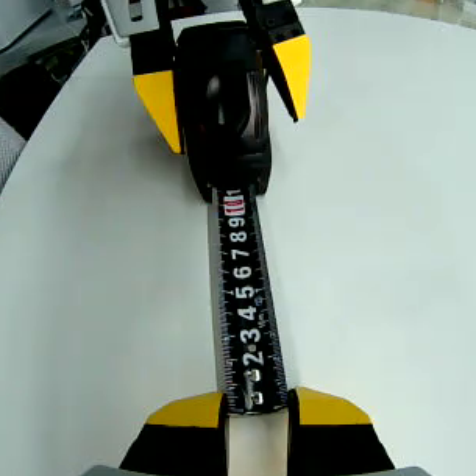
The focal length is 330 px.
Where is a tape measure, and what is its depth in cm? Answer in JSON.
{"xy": [253, 381], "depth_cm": 11.7}
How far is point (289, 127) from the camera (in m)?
0.218
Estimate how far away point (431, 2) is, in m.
2.536
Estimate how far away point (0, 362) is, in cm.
12.8
